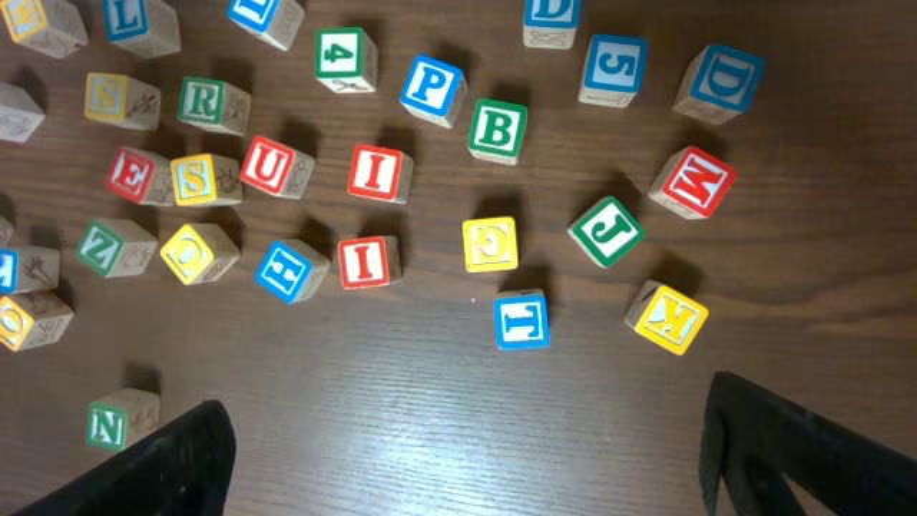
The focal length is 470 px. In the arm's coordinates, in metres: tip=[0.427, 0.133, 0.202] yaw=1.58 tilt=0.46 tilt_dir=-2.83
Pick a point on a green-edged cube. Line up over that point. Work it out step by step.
Green-edged cube: at (606, 231)
Spot straight below the gripper: (500, 318)
Error right in the image: about 0.059 m
Error up in the image: about 0.050 m
Image right, in the arm's axes = (cos(yaw), sin(yaw)) = (cos(1.58), sin(1.58)) = (-0.009, 1.000)
Image up, in the arm's axes = (-sin(yaw), cos(yaw)) = (-1.000, -0.009)
Move = error right * image right + error up * image up = 0.059 * (-0.009, 1.000) + 0.050 * (-1.000, -0.009) = (-0.051, 0.059) m
Target = tip + move = (0.427, 0.133) + (-0.051, 0.059) = (0.376, 0.192) m
Length of the move = sqrt((-0.051)^2 + 0.059^2) = 0.078 m
Lined up to begin with (within 0.02 m)? 0.078 >= 0.02, so no
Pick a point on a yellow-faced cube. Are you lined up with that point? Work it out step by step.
Yellow-faced cube: at (489, 234)
Spot straight below the gripper: (500, 318)
Error right in the image: about -0.007 m
Error up in the image: about 0.049 m
Image right, in the arm's axes = (cos(yaw), sin(yaw)) = (cos(1.58), sin(1.58)) = (-0.009, 1.000)
Image up, in the arm's axes = (-sin(yaw), cos(yaw)) = (-1.000, -0.009)
Move = error right * image right + error up * image up = -0.007 * (-0.009, 1.000) + 0.049 * (-1.000, -0.009) = (-0.049, -0.007) m
Target = tip + move = (0.427, 0.133) + (-0.049, -0.007) = (0.378, 0.126) m
Length of the move = sqrt((-0.049)^2 + (-0.007)^2) = 0.049 m
Lined up (within 0.02 m)? 0.049 >= 0.02, so no
